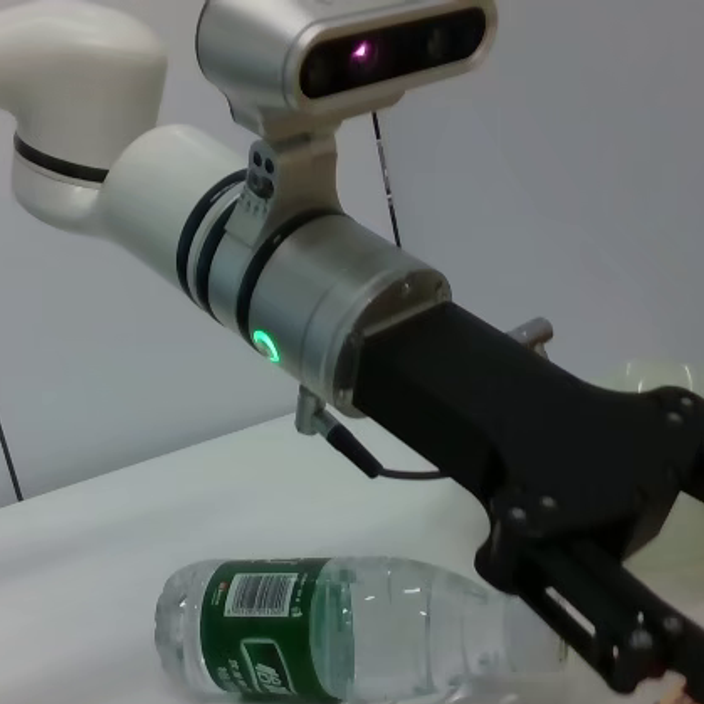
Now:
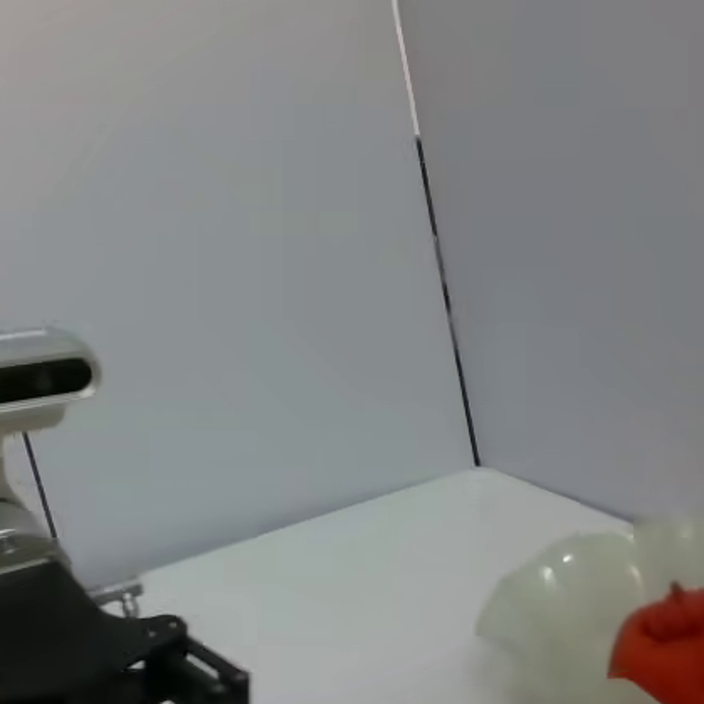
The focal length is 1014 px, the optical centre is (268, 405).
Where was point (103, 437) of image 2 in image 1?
[52, 338]
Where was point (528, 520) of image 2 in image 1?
hidden
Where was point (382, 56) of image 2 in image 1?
out of view
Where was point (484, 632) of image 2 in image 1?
hidden
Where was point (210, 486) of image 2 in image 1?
[161, 389]
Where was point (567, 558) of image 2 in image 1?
hidden
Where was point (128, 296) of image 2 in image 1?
hidden
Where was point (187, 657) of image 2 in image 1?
moved
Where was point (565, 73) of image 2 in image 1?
out of view
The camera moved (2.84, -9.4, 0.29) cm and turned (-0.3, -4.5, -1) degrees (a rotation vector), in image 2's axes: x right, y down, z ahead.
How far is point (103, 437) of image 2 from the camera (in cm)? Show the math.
Match in image 1: (52, 338)
Lens distortion: small
With the camera's turn undone = (52, 338) rotated by (0.3, 4.5, 1) degrees = (135, 331)
Disparity in y = 331 − 437 = -106 px
Pixels from centre = 331 − 405 = -74 px
Depth = (focal length × move down − pixels from centre × move ahead) ÷ disparity = (1014 × (-9.4) − (-74) × 0.29) ÷ (-106) = (-9531.6 − (-21.46)) ÷ (-106) = -9510.14 ÷ (-106) = 89.7 cm
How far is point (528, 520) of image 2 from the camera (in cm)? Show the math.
Match in image 1: hidden, so can't triangulate
Estimated depth ≈ 82.8 cm
